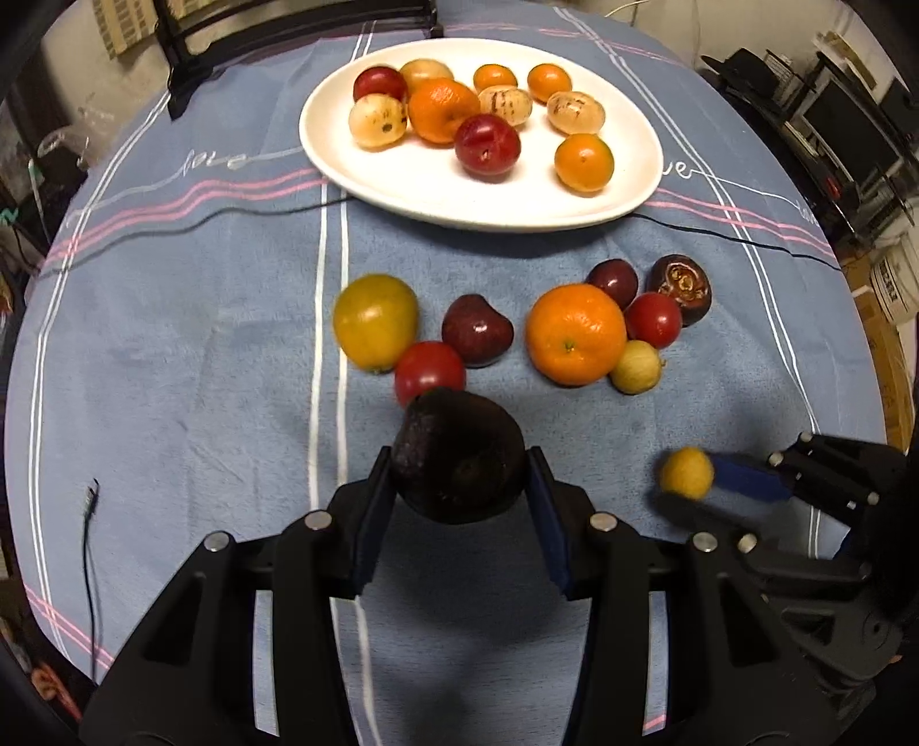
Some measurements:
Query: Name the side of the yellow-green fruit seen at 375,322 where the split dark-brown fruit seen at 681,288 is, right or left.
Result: Right
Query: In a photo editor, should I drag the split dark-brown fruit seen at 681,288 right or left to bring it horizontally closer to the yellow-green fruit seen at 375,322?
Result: Left
